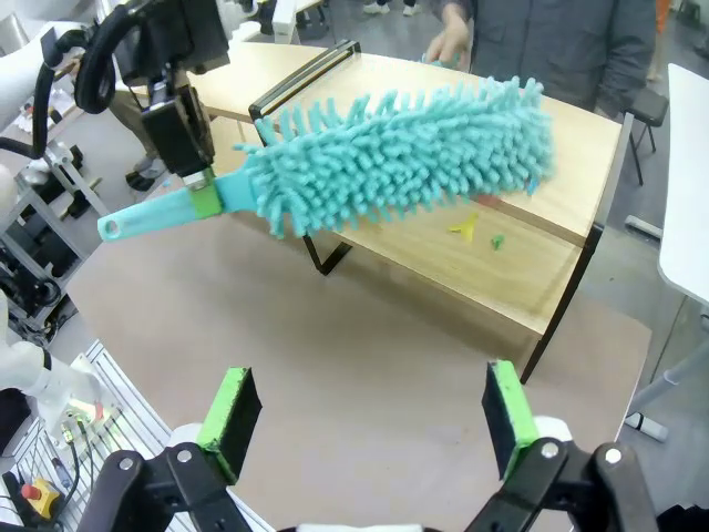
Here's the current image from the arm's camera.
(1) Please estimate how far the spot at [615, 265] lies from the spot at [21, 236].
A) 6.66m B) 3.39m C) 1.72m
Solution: B
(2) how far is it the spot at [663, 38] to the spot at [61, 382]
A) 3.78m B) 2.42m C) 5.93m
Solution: A
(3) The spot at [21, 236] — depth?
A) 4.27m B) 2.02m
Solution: B
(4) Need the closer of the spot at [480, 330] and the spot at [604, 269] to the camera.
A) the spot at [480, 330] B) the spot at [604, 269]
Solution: A
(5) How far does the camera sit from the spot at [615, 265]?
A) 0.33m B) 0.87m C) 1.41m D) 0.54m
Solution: C
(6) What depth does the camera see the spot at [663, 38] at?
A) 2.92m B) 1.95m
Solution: B
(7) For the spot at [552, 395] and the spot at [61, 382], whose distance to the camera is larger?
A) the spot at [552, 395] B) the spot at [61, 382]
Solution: B
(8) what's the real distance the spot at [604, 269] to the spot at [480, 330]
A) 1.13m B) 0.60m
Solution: A
